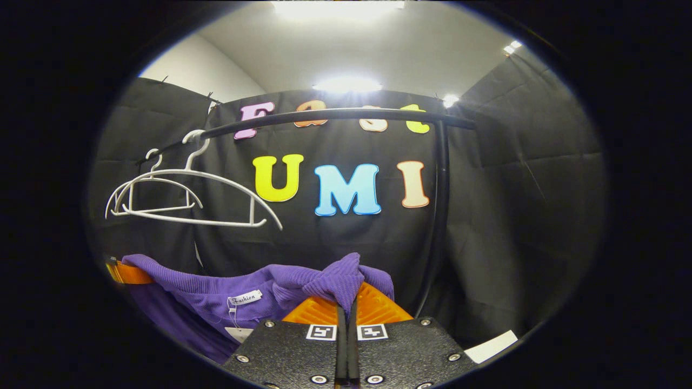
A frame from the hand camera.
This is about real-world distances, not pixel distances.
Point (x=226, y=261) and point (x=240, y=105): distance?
127.6cm
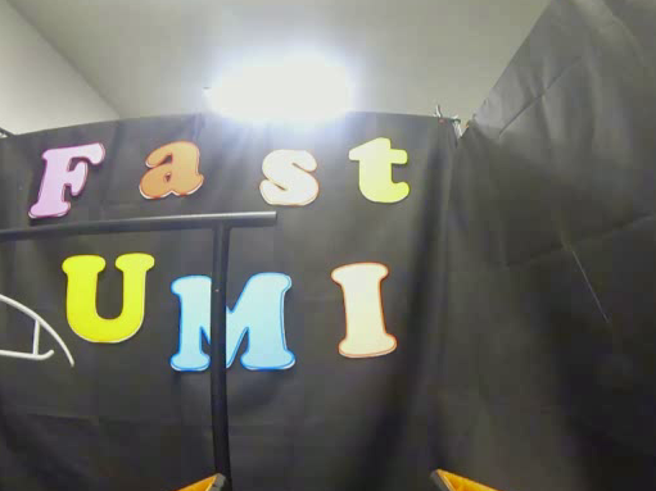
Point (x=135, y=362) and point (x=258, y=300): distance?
41.9cm
